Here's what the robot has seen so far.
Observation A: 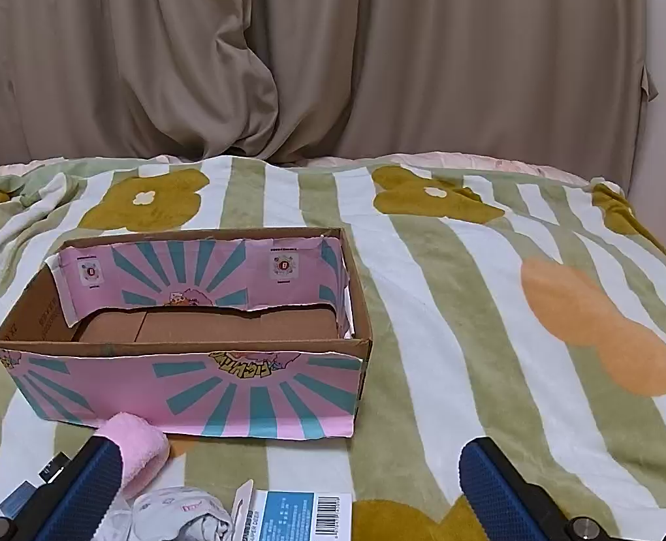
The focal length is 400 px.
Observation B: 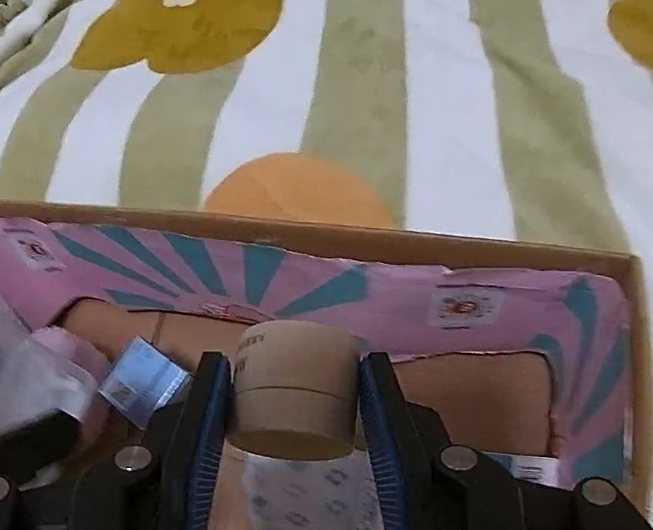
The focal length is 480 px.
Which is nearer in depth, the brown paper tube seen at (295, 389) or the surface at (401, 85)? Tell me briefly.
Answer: The brown paper tube seen at (295, 389) is nearer.
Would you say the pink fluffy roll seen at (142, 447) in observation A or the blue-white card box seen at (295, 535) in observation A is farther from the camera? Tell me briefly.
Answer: My answer is the pink fluffy roll.
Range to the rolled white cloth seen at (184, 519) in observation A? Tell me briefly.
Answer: Somewhere near 21 centimetres.
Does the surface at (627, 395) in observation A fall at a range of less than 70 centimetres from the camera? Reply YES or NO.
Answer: YES
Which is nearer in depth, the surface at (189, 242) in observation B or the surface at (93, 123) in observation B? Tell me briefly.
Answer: That would be the surface at (189, 242) in observation B.
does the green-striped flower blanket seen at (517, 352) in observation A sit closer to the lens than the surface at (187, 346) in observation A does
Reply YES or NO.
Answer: NO
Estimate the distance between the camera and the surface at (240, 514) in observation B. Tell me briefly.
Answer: 21 centimetres.
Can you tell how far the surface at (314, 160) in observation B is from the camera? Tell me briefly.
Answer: 31 centimetres.
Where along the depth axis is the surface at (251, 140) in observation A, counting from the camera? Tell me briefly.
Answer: 92 centimetres from the camera.
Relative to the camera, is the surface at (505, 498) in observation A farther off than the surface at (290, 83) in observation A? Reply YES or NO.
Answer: NO
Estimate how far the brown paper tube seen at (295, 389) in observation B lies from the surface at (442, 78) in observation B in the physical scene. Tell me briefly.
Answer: I get 31 centimetres.
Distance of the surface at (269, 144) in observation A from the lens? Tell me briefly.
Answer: Estimated at 94 centimetres.
